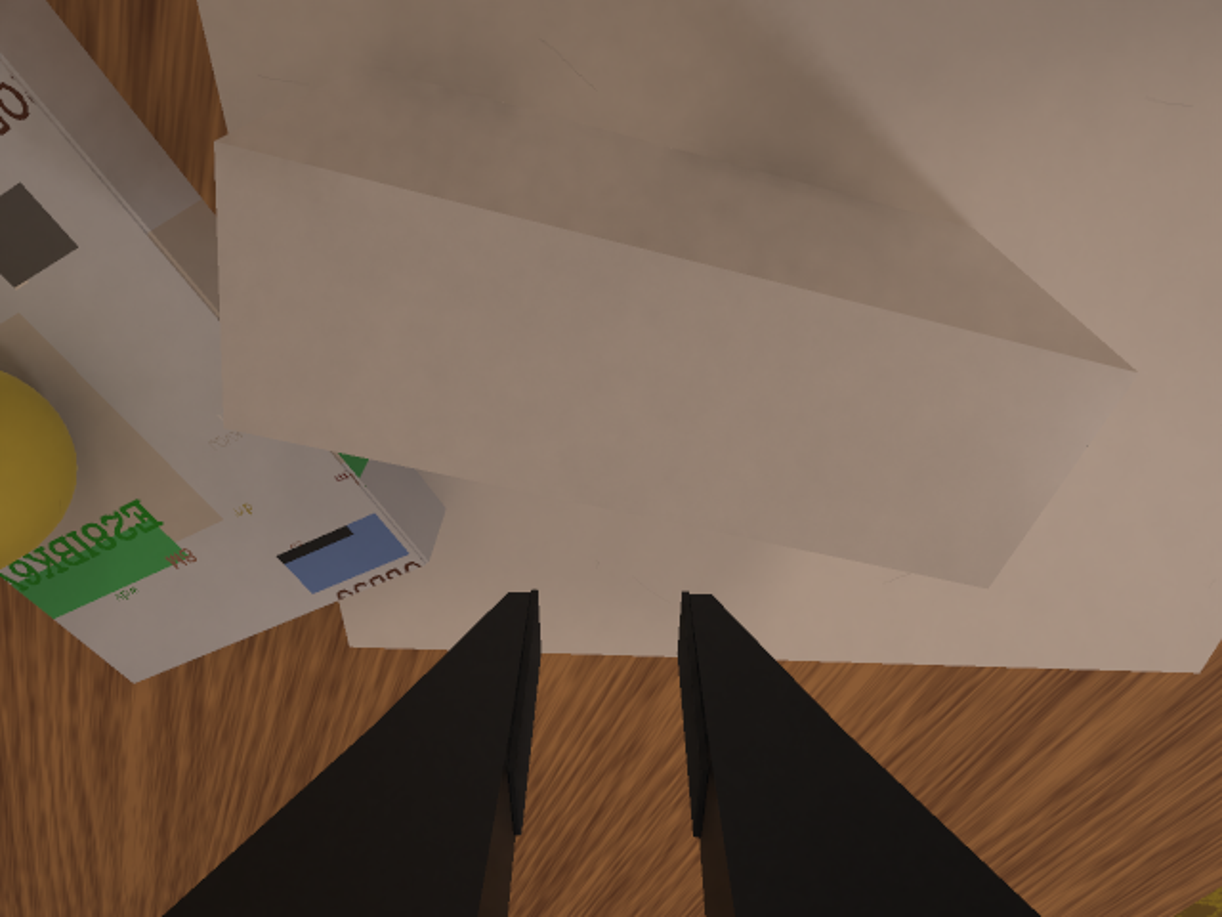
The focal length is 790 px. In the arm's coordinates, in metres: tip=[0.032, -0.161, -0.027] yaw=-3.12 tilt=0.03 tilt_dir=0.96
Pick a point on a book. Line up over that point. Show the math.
Book: pixel (146, 392)
Where the gripper would land: (616, 405)
Gap right in the picture ≈ -0.131 m
Gap up in the picture ≈ -0.032 m
Picture right, in the arm's axes = (cos(yaw), sin(yaw)) = (cos(-3.12), sin(-3.12)) = (-1.000, -0.022)
Picture up, in the arm's axes = (-sin(yaw), cos(yaw)) = (0.022, -1.000)
Move = gap right × picture right + gap up × picture up = -0.131 × (-1.000, -0.022) + (-0.032) × (0.022, -1.000) = (0.130, 0.035) m
New position = tip + move = (0.032, -0.161) + (0.130, 0.035) = (0.162, -0.126) m
Length of the move = √(0.130² + 0.035²) = 0.135 m
Lined up to begin with (within 0.02 m)? 0.135 ≥ 0.02, so no
